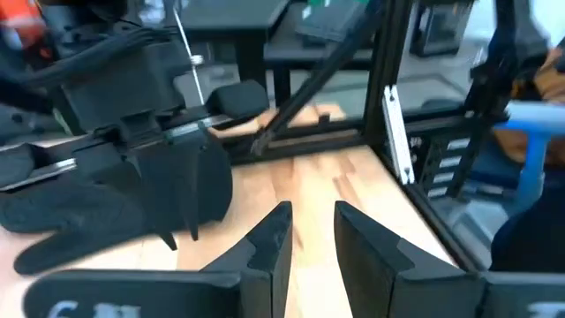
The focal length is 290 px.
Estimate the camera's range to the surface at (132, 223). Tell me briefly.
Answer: It's 389 mm away.
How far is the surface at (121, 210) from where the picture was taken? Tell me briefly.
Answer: Around 400 mm.
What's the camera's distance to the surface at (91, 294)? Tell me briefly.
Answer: It's roughly 36 mm from the lens.
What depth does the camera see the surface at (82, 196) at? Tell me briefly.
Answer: 417 mm, roughly.
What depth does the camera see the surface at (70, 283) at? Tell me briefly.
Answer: Somewhere near 35 mm.
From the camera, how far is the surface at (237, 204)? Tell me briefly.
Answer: I'd estimate 428 mm.
